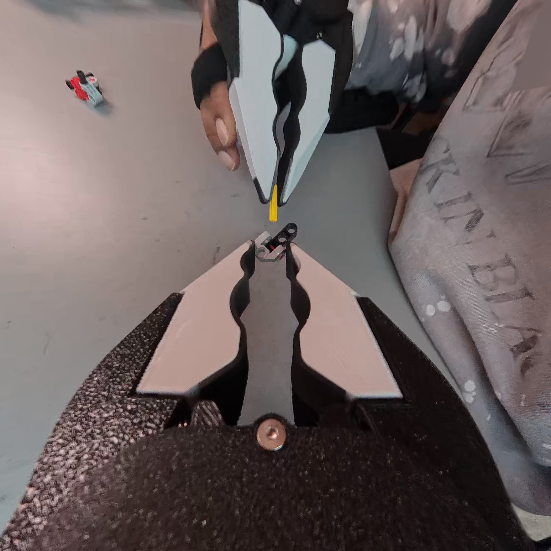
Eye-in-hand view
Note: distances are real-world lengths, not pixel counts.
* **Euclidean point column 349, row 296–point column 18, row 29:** 385 mm.
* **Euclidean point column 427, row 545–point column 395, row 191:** 300 mm.
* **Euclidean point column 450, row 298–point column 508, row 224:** 62 mm.
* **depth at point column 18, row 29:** 229 mm.
